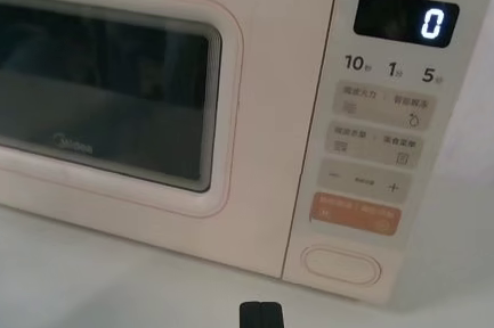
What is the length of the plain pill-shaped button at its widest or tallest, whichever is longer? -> 5.7 centimeters
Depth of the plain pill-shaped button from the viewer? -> 32.8 centimeters
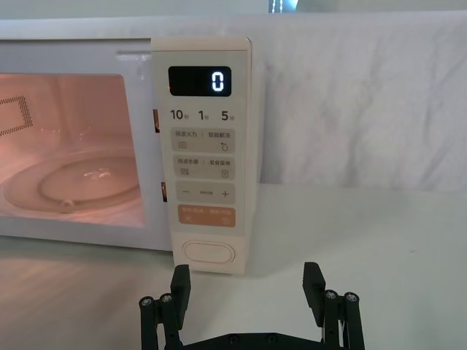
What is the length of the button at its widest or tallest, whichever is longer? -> 5.6 centimeters
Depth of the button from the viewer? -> 31.0 centimeters
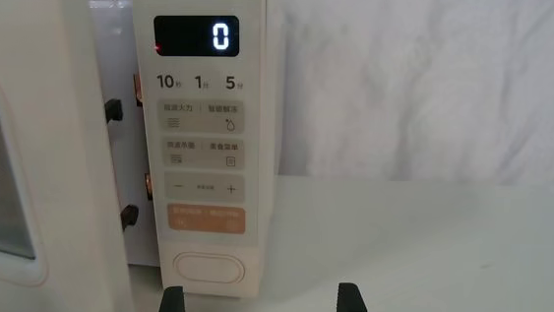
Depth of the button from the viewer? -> 30.8 centimeters
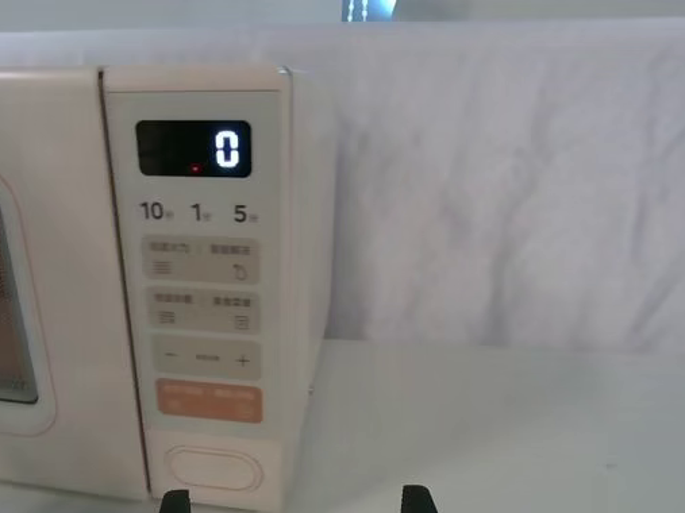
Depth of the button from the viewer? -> 30.6 centimeters
